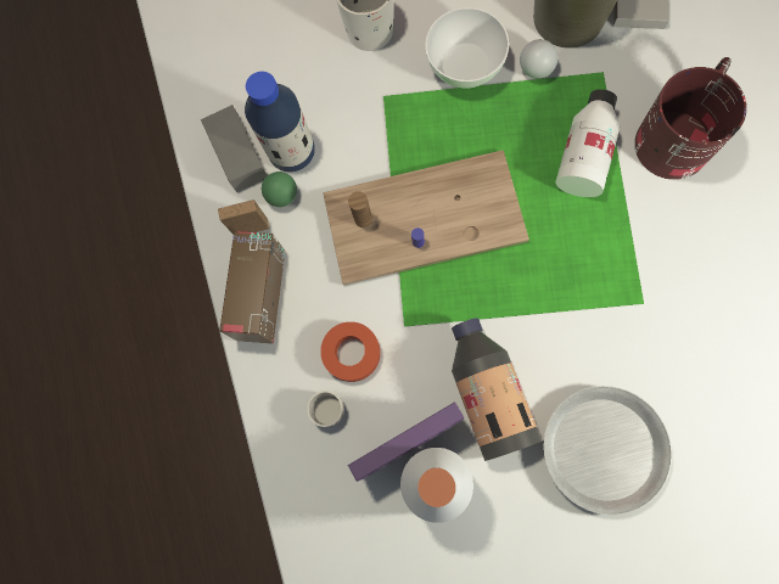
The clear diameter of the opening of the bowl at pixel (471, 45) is 9.0 cm.
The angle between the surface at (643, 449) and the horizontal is 0 deg.
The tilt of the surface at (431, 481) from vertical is 90 deg.
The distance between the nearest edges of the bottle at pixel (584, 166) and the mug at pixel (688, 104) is 2.4 cm.
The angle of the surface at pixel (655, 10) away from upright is 90 deg.
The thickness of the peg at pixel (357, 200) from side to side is 2.0 cm.
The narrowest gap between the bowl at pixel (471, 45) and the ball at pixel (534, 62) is 1.8 cm.
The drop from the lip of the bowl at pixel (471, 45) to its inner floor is 4.0 cm.
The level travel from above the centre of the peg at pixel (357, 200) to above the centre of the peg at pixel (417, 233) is 6.7 cm.
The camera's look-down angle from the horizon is 76 deg.
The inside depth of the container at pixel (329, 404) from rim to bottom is 2.3 cm.
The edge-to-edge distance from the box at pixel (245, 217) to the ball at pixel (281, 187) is 1.2 cm.
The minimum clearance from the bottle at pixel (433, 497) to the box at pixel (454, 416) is 0.6 cm.
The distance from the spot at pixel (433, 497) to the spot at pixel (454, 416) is 11.2 cm.
